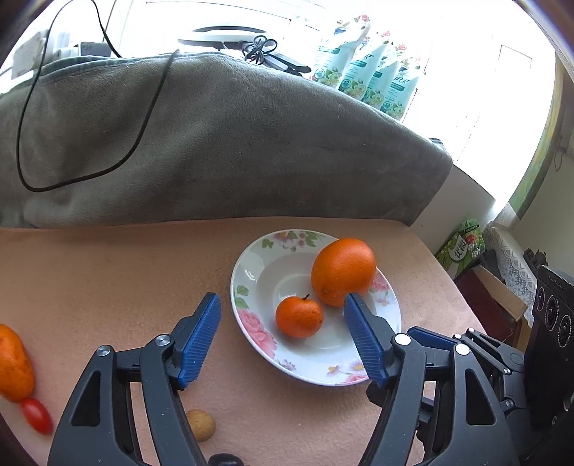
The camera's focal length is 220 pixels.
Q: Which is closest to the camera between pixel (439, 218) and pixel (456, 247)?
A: That would be pixel (439, 218).
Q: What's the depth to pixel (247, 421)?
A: 12.2 centimetres or so.
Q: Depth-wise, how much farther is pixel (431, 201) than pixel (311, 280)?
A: It's 21.3 centimetres deeper.
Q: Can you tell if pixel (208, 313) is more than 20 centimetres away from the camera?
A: No.
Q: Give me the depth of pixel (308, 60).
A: 34.2 centimetres from the camera.
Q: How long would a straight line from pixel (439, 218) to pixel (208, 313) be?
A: They're about 61.7 centimetres apart.
